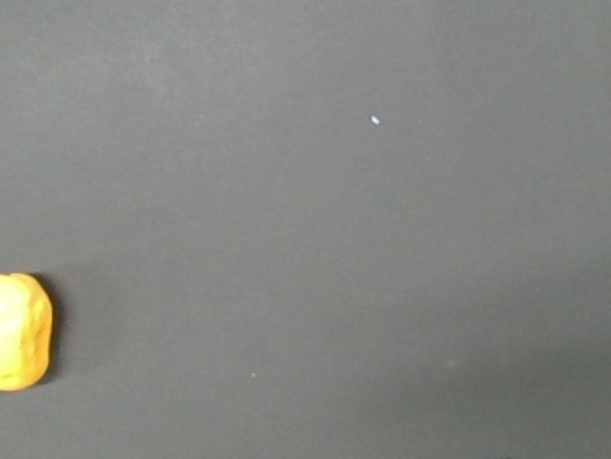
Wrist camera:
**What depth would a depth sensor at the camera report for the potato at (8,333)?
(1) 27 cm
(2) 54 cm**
(2) 54 cm

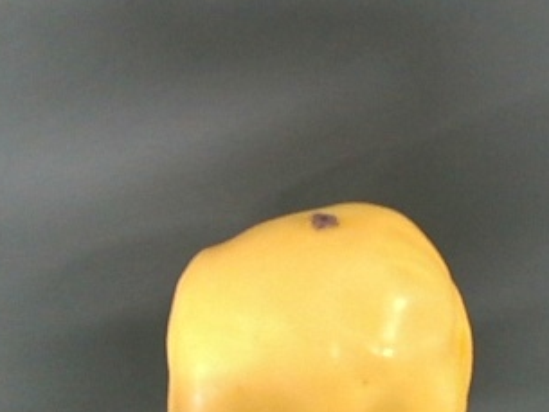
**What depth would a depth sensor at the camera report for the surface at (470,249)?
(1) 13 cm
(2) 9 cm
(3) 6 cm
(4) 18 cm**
(4) 18 cm

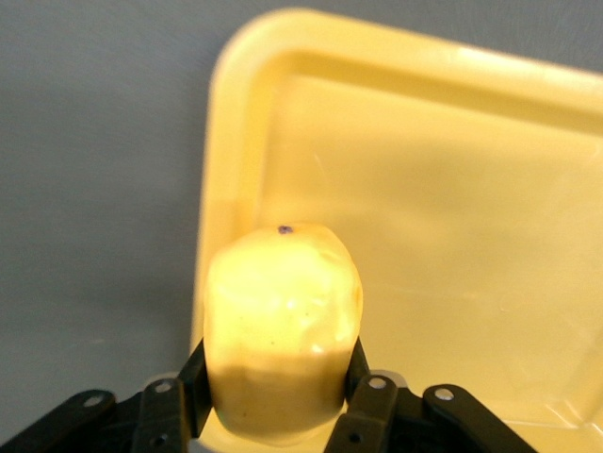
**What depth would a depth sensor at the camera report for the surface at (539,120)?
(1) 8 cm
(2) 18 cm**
(2) 18 cm

